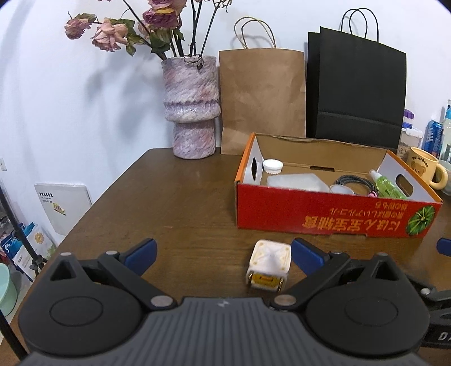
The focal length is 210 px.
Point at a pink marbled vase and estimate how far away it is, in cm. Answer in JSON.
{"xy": [191, 112], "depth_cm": 42.5}
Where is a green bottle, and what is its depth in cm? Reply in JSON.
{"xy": [388, 185], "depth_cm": 31.4}
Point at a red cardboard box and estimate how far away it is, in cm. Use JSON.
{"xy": [333, 216], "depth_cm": 24.0}
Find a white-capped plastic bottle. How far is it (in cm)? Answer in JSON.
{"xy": [293, 180], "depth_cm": 31.4}
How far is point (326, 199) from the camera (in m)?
0.23
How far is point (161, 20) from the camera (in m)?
0.28
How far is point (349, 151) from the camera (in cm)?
40.4
